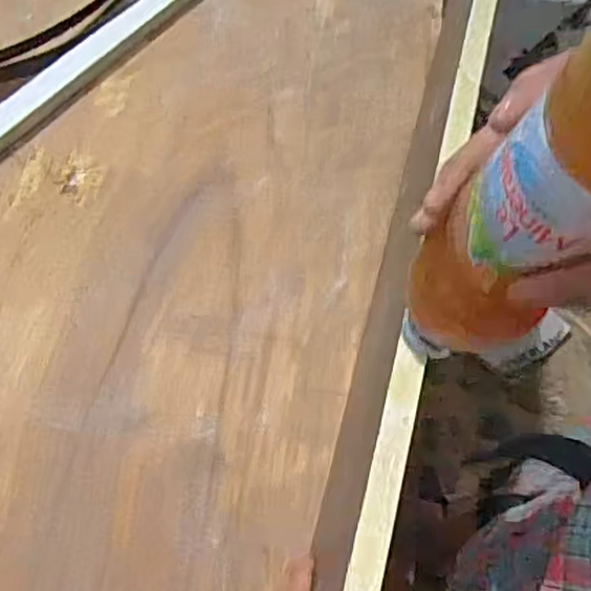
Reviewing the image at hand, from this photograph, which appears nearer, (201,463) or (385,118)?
(201,463)

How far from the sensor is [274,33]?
0.767 metres

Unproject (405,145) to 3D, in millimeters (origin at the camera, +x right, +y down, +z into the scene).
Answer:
(106, -150, 708)

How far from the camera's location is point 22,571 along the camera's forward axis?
457 mm

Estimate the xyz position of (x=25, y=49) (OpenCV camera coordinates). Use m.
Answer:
(-0.290, -0.263, 0.697)

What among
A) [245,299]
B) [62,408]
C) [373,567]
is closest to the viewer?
[373,567]

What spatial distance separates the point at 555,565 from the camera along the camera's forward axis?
0.391m

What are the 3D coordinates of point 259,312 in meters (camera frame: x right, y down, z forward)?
(-0.035, 0.016, 0.598)

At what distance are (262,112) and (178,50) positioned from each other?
0.397 feet

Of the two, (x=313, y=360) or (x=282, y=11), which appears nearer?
(x=313, y=360)

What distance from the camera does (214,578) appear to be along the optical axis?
477mm

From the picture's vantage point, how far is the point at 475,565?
0.544 meters

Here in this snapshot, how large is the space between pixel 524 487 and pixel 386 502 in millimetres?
236

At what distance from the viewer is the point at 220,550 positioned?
48.6 centimetres

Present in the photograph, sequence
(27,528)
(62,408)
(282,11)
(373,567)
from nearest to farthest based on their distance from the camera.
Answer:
1. (373,567)
2. (27,528)
3. (62,408)
4. (282,11)

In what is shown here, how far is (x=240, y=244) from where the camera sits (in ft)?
2.076

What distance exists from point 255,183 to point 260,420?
0.818 ft

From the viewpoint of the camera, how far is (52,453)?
20.08 inches

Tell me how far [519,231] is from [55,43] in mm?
630

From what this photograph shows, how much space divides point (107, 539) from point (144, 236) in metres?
0.286

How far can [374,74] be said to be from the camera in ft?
2.497

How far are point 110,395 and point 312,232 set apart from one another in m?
0.246

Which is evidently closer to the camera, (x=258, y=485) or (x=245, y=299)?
(x=258, y=485)
